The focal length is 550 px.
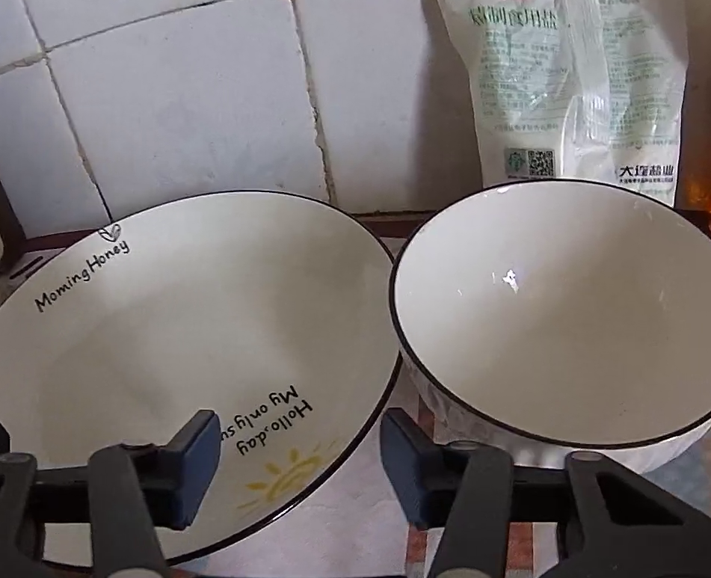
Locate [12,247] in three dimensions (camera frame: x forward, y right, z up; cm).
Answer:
(30.5, -21.7, 2.7)

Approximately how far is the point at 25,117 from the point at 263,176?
0.16 m

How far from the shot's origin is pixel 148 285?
270 mm

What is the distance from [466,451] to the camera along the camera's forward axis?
0.319ft

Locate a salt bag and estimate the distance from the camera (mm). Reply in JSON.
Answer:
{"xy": [567, 65], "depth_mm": 219}

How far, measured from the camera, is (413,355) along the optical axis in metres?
0.15

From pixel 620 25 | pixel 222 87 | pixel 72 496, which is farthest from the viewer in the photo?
pixel 222 87

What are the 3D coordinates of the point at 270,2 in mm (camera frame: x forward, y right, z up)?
(243, -39, 140)

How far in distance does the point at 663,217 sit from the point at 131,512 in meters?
0.19

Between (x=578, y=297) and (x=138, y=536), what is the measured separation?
0.18 meters

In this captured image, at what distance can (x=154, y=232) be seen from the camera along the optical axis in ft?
0.92

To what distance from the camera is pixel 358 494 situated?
0.18 m

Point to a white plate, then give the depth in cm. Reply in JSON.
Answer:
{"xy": [171, 349], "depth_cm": 24.0}

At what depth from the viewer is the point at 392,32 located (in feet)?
0.82

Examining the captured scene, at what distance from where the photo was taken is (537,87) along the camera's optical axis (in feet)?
0.73

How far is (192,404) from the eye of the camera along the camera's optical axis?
21.5 centimetres

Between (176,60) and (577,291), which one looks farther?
(176,60)

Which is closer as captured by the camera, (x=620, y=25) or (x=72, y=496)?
(x=72, y=496)

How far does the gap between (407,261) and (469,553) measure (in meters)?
0.12
